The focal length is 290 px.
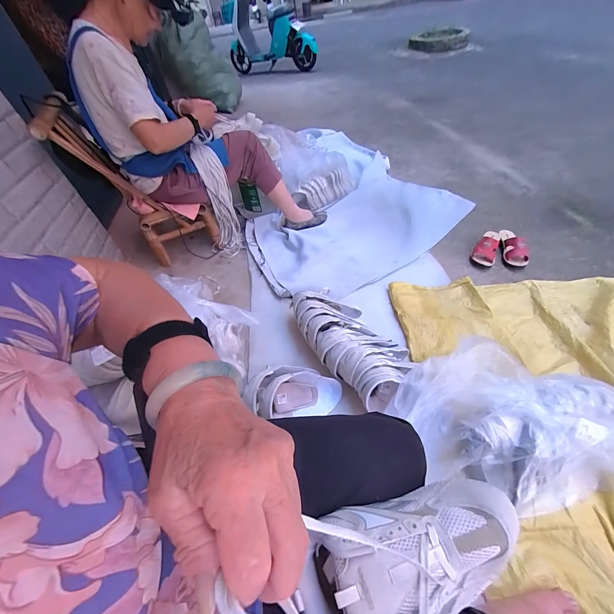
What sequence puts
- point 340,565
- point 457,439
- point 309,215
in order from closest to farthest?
point 340,565
point 457,439
point 309,215

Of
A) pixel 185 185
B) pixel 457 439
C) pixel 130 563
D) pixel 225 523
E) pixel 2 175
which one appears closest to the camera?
pixel 225 523

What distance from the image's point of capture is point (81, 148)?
3.234 feet

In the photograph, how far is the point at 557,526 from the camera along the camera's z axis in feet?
1.96

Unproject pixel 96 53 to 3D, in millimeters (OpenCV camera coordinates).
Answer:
(-582, -702, 792)

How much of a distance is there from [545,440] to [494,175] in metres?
1.66

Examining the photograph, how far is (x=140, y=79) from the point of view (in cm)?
90.4

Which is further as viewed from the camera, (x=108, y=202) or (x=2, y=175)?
(x=108, y=202)

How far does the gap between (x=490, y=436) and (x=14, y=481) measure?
714mm

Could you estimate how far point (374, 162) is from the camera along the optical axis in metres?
1.57

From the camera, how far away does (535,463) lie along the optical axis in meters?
0.59

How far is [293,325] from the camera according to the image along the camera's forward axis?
1.01 m

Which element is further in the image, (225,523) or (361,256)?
(361,256)

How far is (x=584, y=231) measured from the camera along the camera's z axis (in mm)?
1311

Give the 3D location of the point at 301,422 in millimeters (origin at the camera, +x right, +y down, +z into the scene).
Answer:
(-8, 158, 392)

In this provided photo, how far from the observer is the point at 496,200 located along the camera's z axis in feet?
4.88

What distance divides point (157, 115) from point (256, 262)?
59.2 centimetres

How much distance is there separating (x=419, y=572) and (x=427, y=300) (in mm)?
881

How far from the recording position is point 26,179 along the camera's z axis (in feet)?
2.89

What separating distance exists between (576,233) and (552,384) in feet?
3.51

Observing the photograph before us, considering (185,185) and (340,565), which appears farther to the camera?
(185,185)

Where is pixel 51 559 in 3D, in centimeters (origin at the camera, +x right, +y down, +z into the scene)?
(-13.7, 13.6, 15.4)

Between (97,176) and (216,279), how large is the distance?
0.67 m
